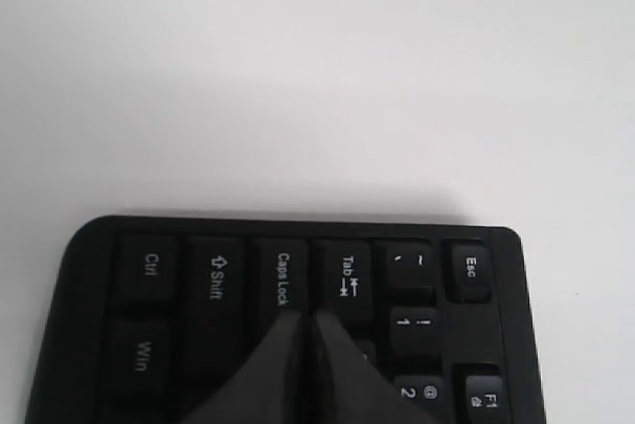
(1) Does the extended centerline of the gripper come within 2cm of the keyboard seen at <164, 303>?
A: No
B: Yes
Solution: A
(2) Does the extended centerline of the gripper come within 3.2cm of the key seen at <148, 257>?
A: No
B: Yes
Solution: A
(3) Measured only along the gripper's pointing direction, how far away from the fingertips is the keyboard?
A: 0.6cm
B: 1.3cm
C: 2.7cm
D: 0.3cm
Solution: C
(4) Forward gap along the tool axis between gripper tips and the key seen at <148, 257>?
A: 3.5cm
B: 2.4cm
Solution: A
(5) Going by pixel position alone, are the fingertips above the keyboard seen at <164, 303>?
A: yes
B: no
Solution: B
